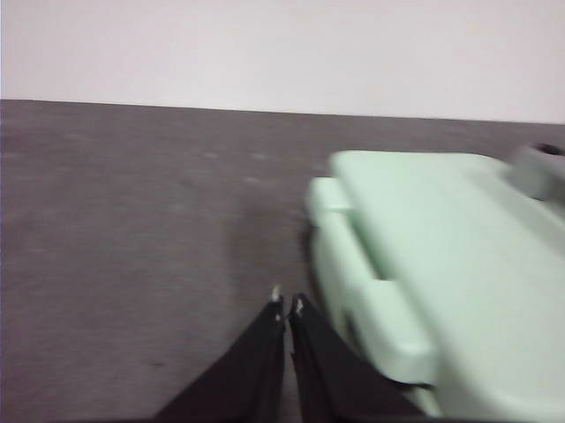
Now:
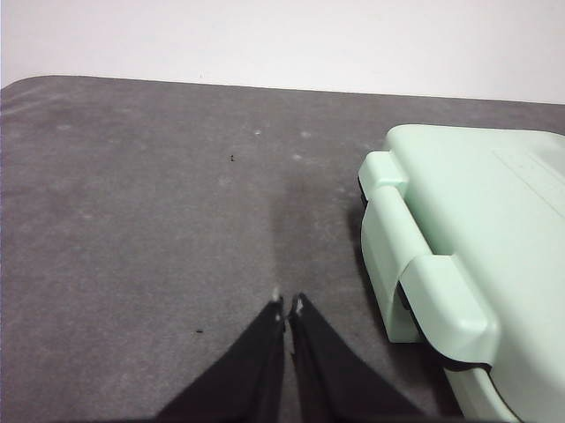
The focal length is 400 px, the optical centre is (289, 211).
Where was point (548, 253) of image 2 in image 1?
[475, 275]
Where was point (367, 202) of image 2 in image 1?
[316, 229]
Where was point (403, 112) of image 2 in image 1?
[351, 132]
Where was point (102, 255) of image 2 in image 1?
[54, 291]
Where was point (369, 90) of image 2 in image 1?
[318, 111]
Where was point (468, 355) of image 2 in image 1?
[410, 376]
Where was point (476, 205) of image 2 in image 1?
[413, 231]
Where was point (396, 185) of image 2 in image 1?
[343, 212]
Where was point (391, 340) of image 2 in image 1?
hidden
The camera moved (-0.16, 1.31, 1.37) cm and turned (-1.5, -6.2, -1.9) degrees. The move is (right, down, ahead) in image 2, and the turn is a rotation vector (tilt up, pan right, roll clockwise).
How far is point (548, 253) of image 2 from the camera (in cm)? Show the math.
In image 1: (475, 275)
Lens distortion: small
Corrected for the turn = (475, 275) rotated by (1.5, 6.2, 1.9) degrees = (527, 275)
Parallax in y = 275 - 253 = 22 px
Pixels from centre = 275 - 211 = 64 px
Depth = (focal length * move down - pixels from centre * move ahead) / parallax = (400 * 1.31 - 64 * 1.37) / 22 = (524 - 87.68) / 22 = 436.32 / 22 = 19.8 cm
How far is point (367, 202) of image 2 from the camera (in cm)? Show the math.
In image 1: (316, 229)
Lens distortion: small
Corrected for the turn = (316, 229) rotated by (1.5, 6.2, 1.9) degrees = (359, 220)
Parallax in y = 220 - 202 = 18 px
Pixels from centre = 220 - 211 = 9 px
Depth = (focal length * move down - pixels from centre * move ahead) / parallax = (400 * 1.31 - 9 * 1.37) / 18 = (524 - 12.33) / 18 = 511.67 / 18 = 28.4 cm
